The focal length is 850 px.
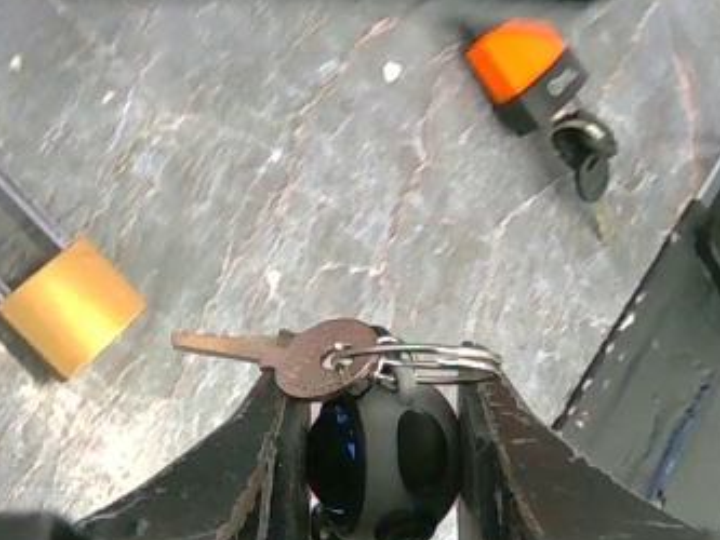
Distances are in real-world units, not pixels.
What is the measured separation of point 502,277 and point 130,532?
0.275 meters

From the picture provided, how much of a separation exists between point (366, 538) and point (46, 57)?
0.590 feet

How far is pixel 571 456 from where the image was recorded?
95 mm

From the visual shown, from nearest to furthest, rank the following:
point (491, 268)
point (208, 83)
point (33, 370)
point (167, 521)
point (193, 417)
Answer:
point (167, 521)
point (33, 370)
point (193, 417)
point (208, 83)
point (491, 268)

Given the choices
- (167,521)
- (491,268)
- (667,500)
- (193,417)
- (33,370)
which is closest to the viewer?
(167,521)

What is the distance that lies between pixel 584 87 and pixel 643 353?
0.126 m

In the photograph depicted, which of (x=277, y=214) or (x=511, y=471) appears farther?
(x=277, y=214)

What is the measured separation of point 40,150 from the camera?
0.771 feet

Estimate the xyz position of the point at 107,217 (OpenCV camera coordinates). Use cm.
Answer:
(-7.1, -1.5, 24.3)

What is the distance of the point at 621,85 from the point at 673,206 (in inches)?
2.63

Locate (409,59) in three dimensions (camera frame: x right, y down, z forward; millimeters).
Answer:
(19, -81, 326)

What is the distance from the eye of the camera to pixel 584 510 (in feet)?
0.254

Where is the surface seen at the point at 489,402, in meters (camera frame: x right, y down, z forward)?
(0.017, 0.018, 0.113)

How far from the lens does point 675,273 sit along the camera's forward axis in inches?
16.05

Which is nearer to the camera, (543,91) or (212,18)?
(212,18)

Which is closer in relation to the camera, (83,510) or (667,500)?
(83,510)

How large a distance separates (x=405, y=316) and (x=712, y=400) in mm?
192

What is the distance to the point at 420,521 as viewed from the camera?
0.388 feet

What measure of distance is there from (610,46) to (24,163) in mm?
290

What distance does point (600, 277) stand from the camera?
1.223 feet

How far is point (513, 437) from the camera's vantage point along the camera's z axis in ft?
0.326

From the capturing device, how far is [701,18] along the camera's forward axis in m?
0.471

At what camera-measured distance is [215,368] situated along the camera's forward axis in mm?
255
